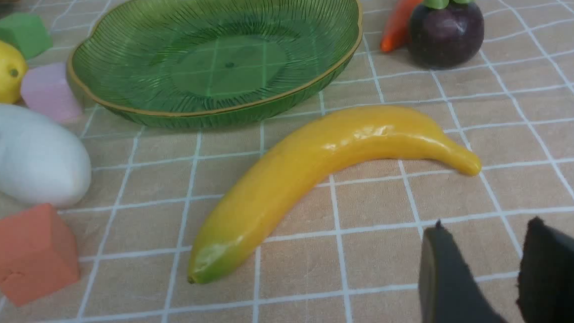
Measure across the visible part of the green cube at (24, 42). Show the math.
Physical size ≈ 4.6 cm
Endpoints: (10, 15), (32, 57)
Size in the image = √((32 - 10)² + (57 - 15)²) = 47 px
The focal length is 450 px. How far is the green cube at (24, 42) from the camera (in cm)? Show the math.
Depth = focal length · physical size / size in the image = 450 · 4.6 / 47 = 44.0 cm
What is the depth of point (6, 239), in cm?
24.4
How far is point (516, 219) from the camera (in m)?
0.265
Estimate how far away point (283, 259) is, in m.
0.260
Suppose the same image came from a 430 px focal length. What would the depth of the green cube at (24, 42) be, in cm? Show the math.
Depth = focal length · physical size / size in the image = 430 · 4.6 / 47 = 42.1 cm
